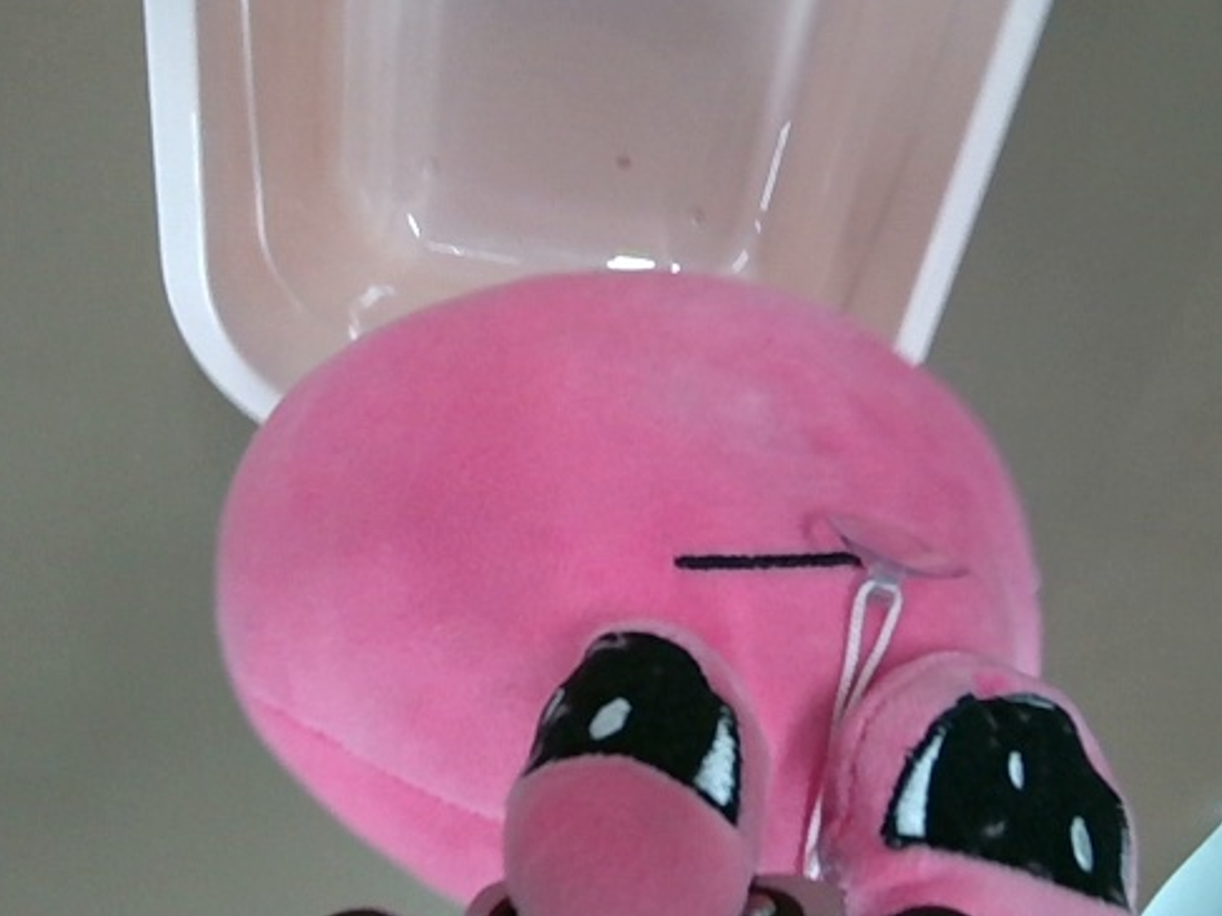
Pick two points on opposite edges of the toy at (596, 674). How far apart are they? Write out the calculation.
True size ≈ 16.1 cm
Opposite edges: (254, 722), (1037, 613)
Apparent size = sqrt((1037 - 254)^2 + (722 - 613)^2) = 791 px
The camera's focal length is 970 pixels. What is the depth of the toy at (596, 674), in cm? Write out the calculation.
Distance = focal length * true size / apparent size = 970 * 16.1 / 791 = 19.7 cm
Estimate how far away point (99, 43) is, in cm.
36.2
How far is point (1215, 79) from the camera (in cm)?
44.2
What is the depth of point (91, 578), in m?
0.476
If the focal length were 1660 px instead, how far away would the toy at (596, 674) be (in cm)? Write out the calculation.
Distance = focal length * true size / apparent size = 1660 * 16.1 / 791 = 33.8 cm
